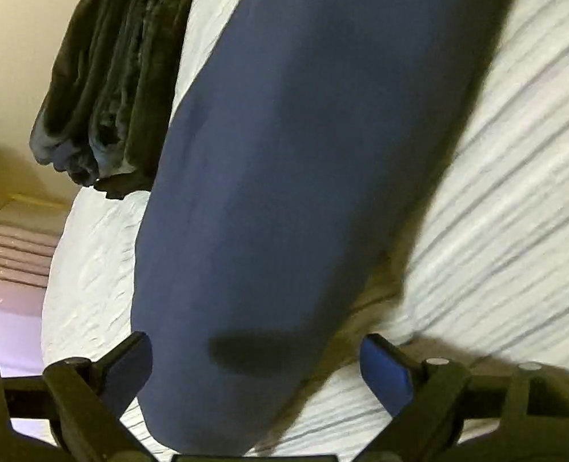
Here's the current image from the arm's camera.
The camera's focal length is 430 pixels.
Comparing the point at (49,240) and the point at (92,64), the smaller distance from the camera belongs to the point at (92,64).
The point at (17,76) lies at roughly 1.43 m from the camera.
In this photo, of the point at (99,205) and the point at (17,244), the more distant one is the point at (17,244).
